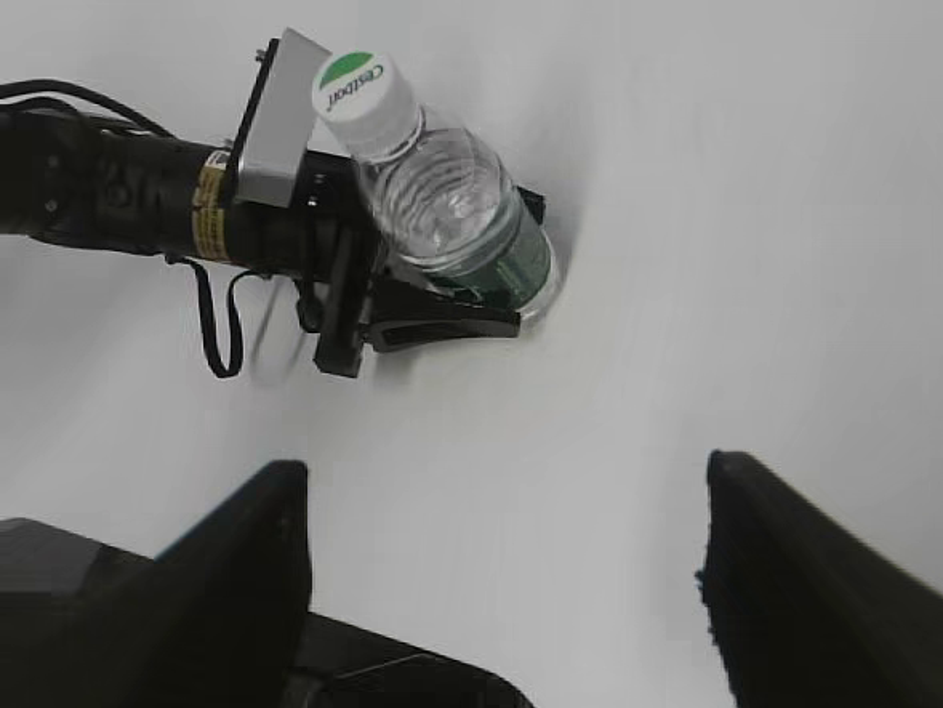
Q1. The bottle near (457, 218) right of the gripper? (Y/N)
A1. N.

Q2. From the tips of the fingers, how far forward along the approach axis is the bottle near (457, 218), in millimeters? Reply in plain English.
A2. The gripper's remaining advance to be level with the bottle near (457, 218) is 209 mm.

